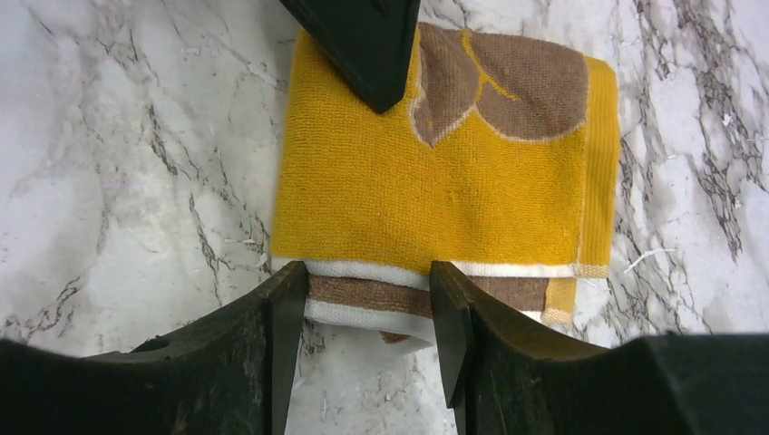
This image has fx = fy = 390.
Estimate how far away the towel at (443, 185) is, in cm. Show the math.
Actual size ≈ 15.1 cm
Opposite edges: (281, 166), (613, 206)
Size in pixels = √((613 − 281)² + (206 − 166)²) = 334 px
Depth = focal length × actual size / size in pixels = 390 × 15.1 / 334 = 17.6 cm
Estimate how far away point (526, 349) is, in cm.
6.7
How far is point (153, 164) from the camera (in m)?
0.160
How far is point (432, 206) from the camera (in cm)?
15.8
